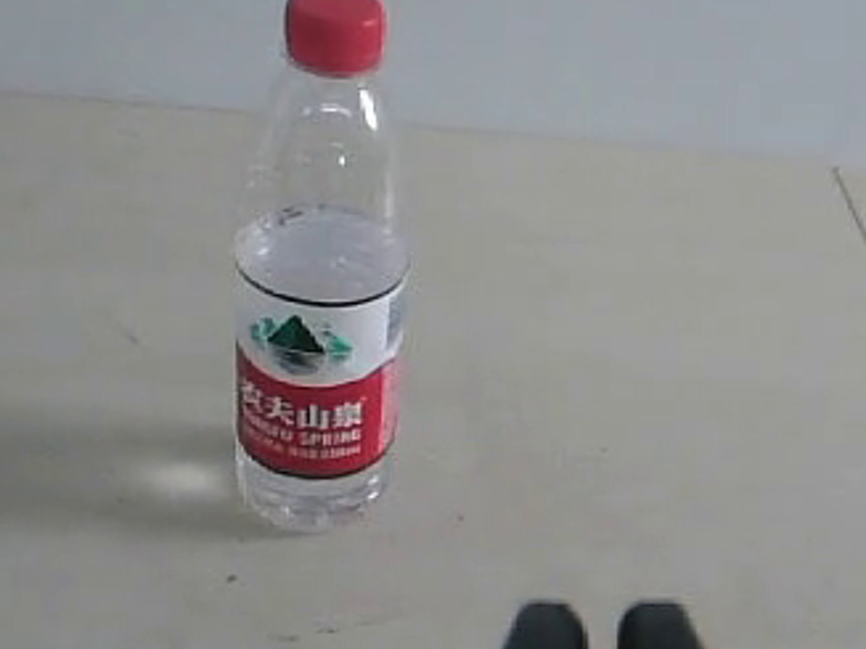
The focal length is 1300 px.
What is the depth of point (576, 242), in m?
0.753
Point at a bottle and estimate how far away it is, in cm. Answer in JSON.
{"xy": [319, 247], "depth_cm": 46.0}
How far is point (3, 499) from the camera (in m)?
0.540
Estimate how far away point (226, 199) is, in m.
0.732
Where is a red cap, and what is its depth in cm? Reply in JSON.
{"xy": [335, 22], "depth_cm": 41.8}
